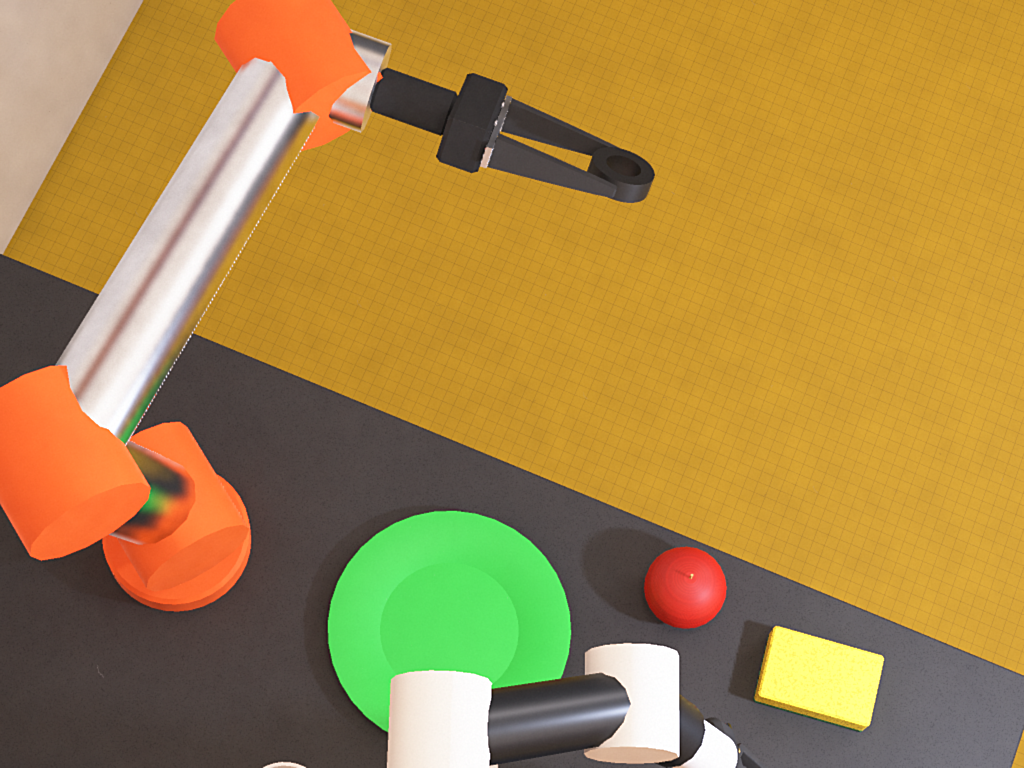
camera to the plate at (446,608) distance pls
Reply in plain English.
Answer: The camera sees the plate at (446,608) at a depth of 6.5 feet.
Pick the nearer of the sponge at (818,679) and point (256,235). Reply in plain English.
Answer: The sponge at (818,679) and point (256,235) differ in depth, and the closer of them is the sponge at (818,679).
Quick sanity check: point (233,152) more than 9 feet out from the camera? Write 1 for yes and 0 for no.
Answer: 0
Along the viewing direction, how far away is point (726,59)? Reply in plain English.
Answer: The z-distance from the camera to point (726,59) is 10.2 feet.
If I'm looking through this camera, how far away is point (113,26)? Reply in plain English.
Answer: The estimated depth of point (113,26) from the camera is 9.8 feet.
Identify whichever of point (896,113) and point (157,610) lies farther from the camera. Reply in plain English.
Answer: Comparing point (157,610) and point (896,113), the more distant object is point (896,113).
